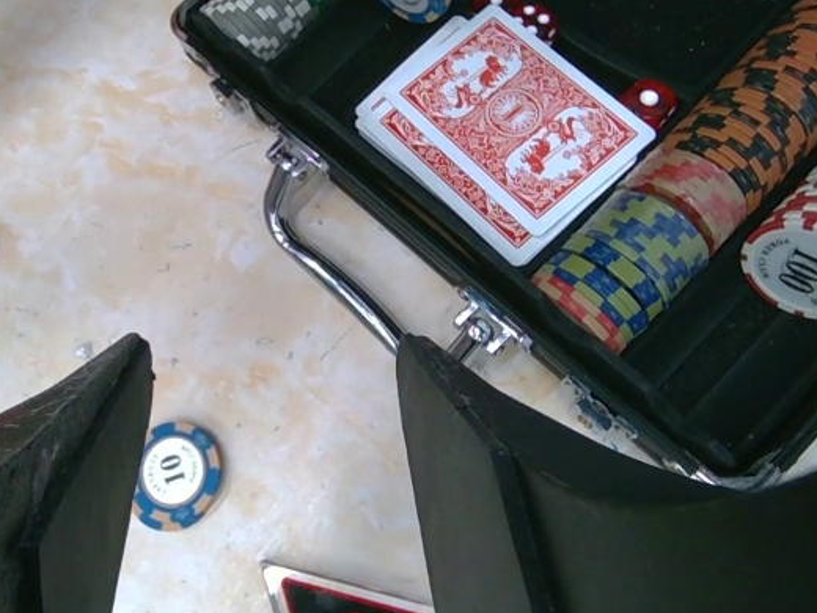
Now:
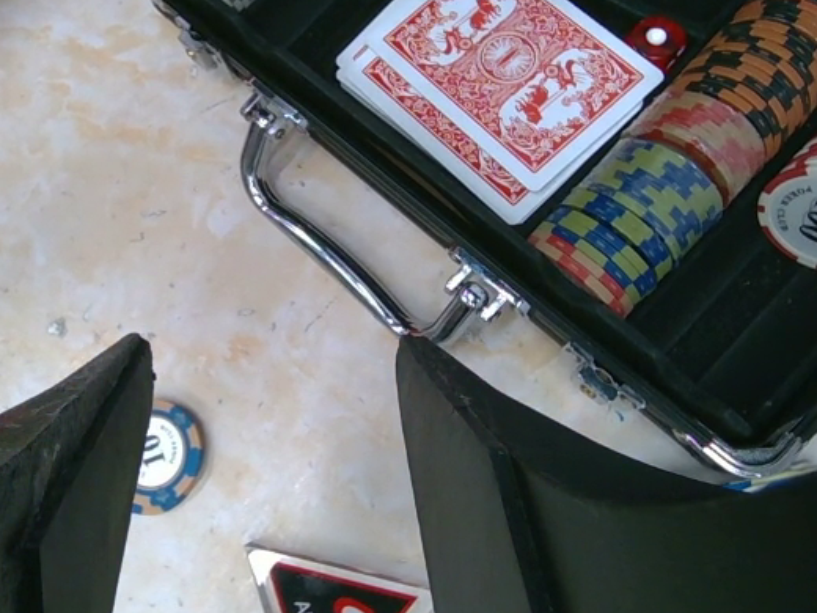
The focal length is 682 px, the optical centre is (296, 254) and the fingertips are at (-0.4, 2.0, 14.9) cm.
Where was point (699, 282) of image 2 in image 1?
[687, 323]
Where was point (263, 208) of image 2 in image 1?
[283, 244]
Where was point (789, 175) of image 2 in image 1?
[769, 227]
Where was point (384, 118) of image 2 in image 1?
[399, 165]
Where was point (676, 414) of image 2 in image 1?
[666, 444]
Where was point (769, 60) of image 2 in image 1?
[749, 124]
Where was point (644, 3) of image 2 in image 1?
[639, 67]
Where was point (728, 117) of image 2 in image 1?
[713, 173]
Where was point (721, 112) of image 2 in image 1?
[707, 169]
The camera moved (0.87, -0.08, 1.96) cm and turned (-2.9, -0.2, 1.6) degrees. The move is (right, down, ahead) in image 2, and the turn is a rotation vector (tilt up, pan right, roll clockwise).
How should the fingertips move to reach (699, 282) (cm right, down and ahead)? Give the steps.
Match in image 1: (687, 323)
Lens distortion: small
Corrected for the turn = (687, 323) rotated by (2.9, 0.2, -1.6) degrees = (690, 277)
Shift in x = 690 − 699 = -9 px, too small to triangulate
Depth by eye ≈ 22.5 cm
Right of the camera = (x − centre x) × depth ÷ focal length = (699 − 296) × 22.5 ÷ 682 = 13.3 cm
Down from the camera = (y − centre y) × depth ÷ focal length = (282 − 254) × 22.5 ÷ 682 = 0.9 cm
Offset = (right, down, depth) − fingertips = (13.3, 0.9, 22.5) − (-0.4, 2.0, 14.9) = (13.7, -1.1, 7.6) cm
If I closed now, would that point be between the fingertips? no
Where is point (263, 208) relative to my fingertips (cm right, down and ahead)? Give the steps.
Match in image 1: (283, 244)
Lens distortion: small
Corrected for the turn = (283, 244) rotated by (2.9, 0.2, -1.6) degrees = (285, 210)
Shift in x = 285 − 263 = 22 px
Pixels from centre = 285 − 296 = -11 px
Depth = (focal length × move right − pixels from centre × move ahead) ÷ shift = (682 × 0.87 − (-11) × 1.96) ÷ 22 = (593.34 − (-21.56)) ÷ 22 = 614.9 ÷ 22 = 27.9 cm
Right of the camera = (x − centre x) × depth ÷ focal length = (263 − 296) × 27.9 ÷ 682 = -1.3 cm
Down from the camera = (y − centre y) × depth ÷ focal length = (208 − 254) × 27.9 ÷ 682 = -1.9 cm
Offset = (right, down, depth) − fingertips = (-1.3, -1.9, 27.9) − (-0.4, 2.0, 14.9) = (-0.9, -3.9, 13.0) cm
If I closed now, would that point be between the fingertips? no
